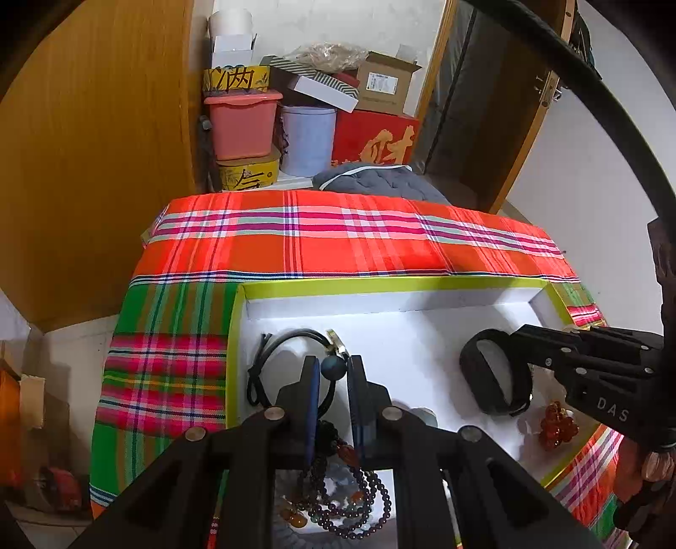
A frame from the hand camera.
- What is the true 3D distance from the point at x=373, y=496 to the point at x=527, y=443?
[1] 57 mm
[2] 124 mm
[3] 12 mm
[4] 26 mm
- 2
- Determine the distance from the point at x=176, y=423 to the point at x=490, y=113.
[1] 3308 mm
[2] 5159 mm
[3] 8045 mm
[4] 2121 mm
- 4
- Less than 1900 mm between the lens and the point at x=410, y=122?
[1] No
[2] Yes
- 2
